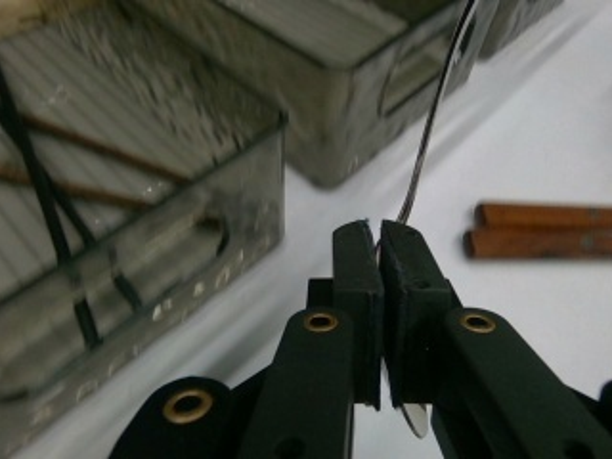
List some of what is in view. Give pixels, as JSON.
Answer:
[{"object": "thin metal utensil", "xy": [425, 144]}]

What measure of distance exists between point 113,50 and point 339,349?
0.237 meters

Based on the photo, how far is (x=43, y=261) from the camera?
19.6 centimetres

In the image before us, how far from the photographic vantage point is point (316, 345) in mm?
66

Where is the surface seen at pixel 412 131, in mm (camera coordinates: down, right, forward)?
(-60, 65, 251)

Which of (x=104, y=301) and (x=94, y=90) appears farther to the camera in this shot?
(x=94, y=90)

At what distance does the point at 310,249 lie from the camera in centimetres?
20.4

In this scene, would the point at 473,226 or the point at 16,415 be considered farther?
the point at 473,226

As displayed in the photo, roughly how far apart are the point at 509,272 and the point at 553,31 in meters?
0.246

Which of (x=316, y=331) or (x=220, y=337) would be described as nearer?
(x=316, y=331)

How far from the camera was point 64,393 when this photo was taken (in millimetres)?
149

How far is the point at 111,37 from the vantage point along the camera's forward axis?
0.747 ft

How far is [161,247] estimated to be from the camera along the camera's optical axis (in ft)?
0.662

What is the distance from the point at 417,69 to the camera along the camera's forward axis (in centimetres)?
20.7

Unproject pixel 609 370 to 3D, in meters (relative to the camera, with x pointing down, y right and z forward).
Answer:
(0.062, 0.134, 0.173)

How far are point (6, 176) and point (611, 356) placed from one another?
11.87 inches

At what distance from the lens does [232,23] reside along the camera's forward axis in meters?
0.185

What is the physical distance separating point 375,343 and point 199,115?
0.512ft
